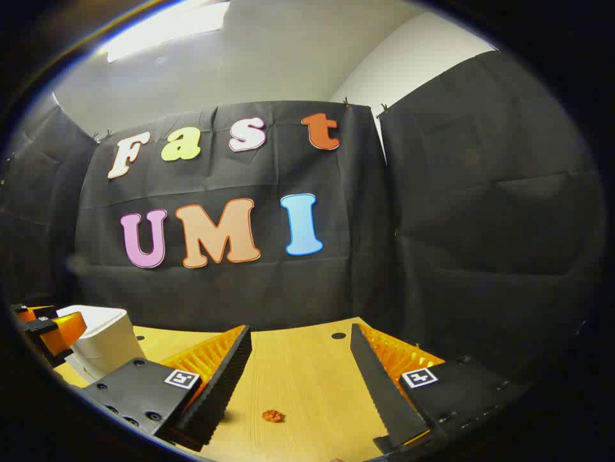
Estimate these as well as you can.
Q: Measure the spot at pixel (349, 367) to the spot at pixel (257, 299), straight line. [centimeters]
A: 49.6 cm
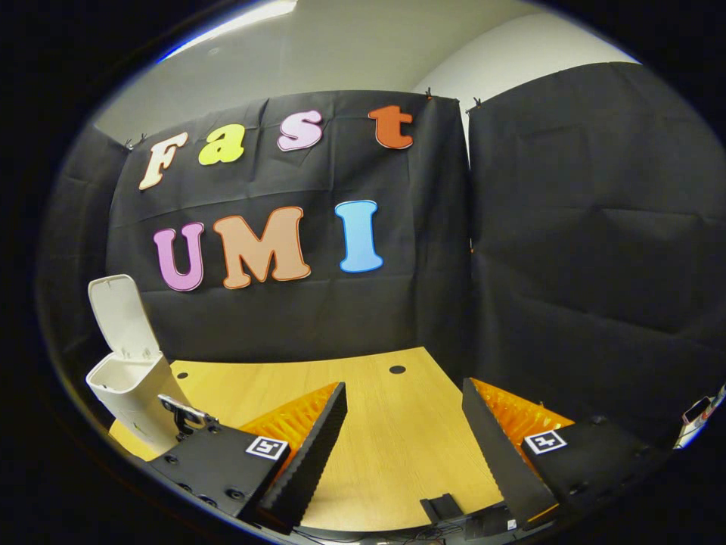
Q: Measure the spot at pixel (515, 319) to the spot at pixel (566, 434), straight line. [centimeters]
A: 78.0 cm
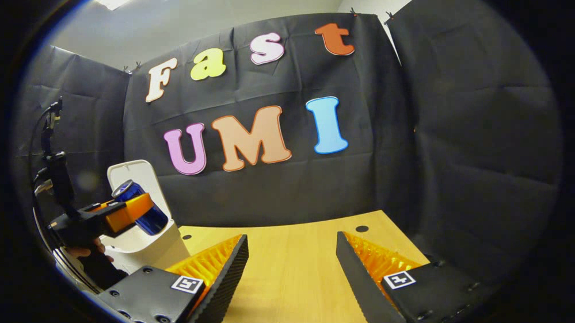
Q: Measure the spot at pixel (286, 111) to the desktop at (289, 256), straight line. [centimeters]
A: 65.9 cm
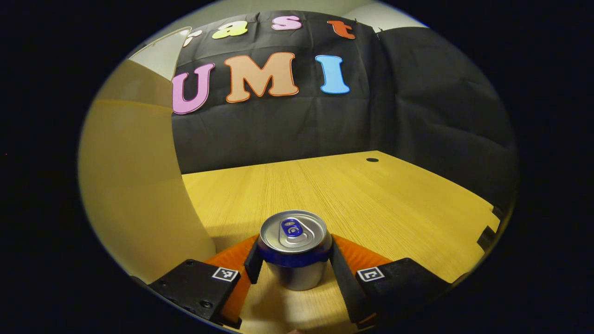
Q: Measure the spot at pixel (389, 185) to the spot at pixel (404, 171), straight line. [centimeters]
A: 16.9 cm
